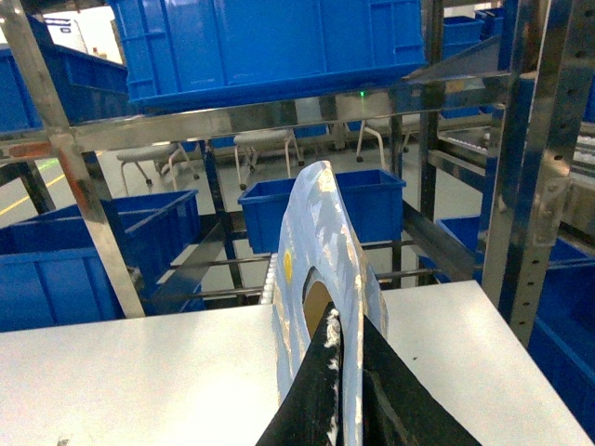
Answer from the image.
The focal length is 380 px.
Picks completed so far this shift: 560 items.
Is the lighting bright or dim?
Bright
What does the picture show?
A pale blue, rounded object stands behind a thin black part above a white surface, with metal racks of blue bins in the background.
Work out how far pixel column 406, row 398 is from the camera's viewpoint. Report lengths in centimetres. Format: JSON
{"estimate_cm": 6.6}
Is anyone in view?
No, there is no person in view.
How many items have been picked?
560 items
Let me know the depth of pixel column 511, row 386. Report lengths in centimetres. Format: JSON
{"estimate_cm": 47.1}
